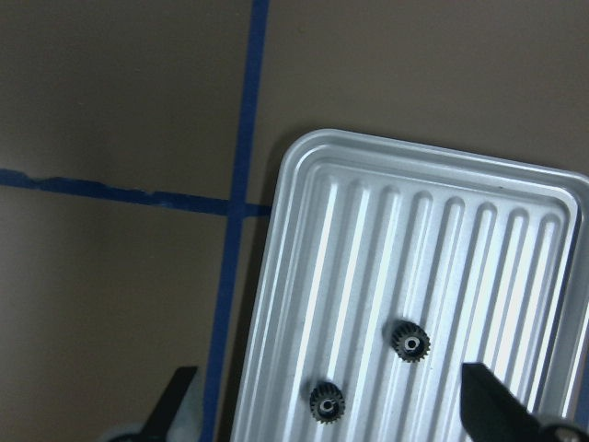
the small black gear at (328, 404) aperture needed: 21 millimeters
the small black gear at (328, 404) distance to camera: 267 millimeters
